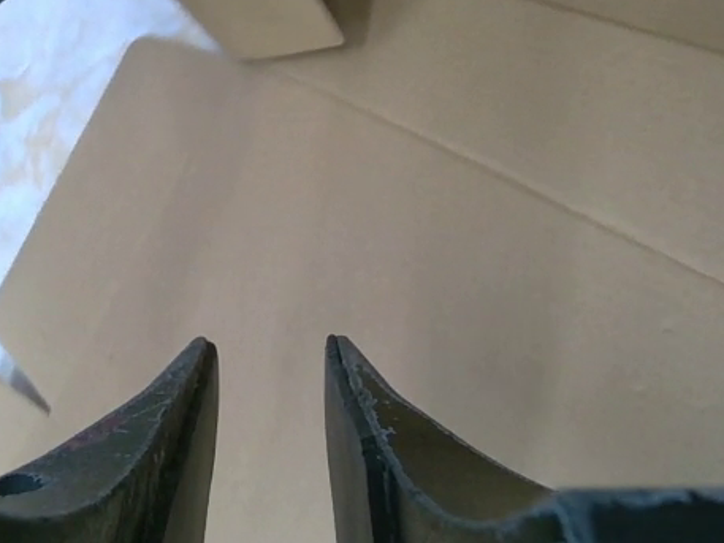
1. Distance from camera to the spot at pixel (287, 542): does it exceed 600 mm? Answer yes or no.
no
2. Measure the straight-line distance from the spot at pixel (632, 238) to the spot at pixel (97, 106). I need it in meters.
0.249 m
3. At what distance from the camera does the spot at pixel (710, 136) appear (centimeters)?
21.9 cm
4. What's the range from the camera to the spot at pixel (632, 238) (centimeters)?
22.3 cm
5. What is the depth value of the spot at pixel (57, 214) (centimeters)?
32.6 cm
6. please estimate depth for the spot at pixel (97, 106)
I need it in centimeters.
32.6 cm
